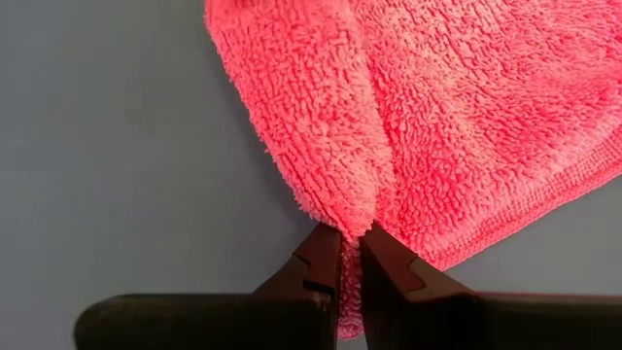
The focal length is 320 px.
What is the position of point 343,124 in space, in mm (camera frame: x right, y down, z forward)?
(11, -17, 105)

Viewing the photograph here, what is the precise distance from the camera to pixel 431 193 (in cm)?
11.3

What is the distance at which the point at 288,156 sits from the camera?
0.100 meters

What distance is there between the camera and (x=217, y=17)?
0.108 metres

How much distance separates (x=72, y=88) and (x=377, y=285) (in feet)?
0.414

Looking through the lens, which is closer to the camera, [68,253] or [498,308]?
[498,308]

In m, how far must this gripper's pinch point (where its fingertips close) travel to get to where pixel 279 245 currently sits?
0.025

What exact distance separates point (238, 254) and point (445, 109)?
9.4 centimetres

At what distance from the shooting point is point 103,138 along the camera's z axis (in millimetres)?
116

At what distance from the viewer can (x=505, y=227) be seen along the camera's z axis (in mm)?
120

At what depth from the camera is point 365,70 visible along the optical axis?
10.9 centimetres

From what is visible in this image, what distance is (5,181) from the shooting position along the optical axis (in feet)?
0.363

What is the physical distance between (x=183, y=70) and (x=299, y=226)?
73 millimetres

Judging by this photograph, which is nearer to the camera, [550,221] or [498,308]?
[498,308]

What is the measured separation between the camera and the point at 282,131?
0.334ft

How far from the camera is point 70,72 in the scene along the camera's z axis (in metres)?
0.116

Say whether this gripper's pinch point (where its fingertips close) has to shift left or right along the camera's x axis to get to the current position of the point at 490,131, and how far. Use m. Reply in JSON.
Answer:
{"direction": "right", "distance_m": 0.058}

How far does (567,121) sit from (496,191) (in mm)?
41

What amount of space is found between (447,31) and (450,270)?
3.69 inches

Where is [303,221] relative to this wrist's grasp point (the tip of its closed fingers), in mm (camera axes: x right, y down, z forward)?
(-13, -2, 9)

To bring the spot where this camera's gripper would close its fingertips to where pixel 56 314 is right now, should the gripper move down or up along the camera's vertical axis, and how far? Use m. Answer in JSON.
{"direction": "down", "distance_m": 0.030}

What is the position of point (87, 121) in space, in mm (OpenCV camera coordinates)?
(-83, -20, 115)

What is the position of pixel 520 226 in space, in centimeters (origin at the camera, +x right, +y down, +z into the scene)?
(8.2, 1.9, 12.2)

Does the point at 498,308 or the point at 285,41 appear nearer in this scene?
the point at 498,308

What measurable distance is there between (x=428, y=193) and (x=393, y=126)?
1.07 inches
